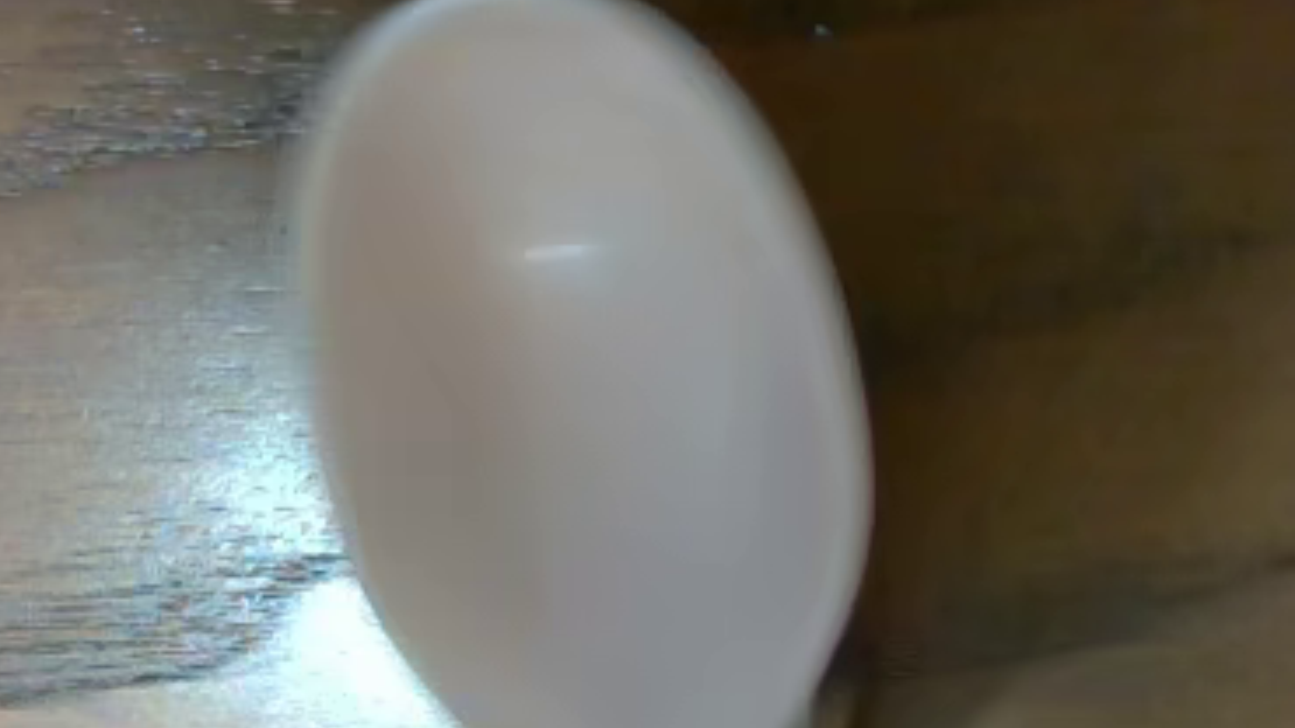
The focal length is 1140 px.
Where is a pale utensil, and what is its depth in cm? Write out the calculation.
Position in the image: (596, 453)
Edges: (370, 587), (865, 511)
Span in pixels = √((865 − 370)² + (587 − 511)²) = 501 px
Physical span ≈ 3.5 cm
Distance = focal length × physical span / span in pixels = 1140 × 3.5 / 501 = 8.0 cm
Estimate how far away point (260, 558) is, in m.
0.08
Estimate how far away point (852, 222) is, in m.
0.07
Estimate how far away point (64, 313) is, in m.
0.07
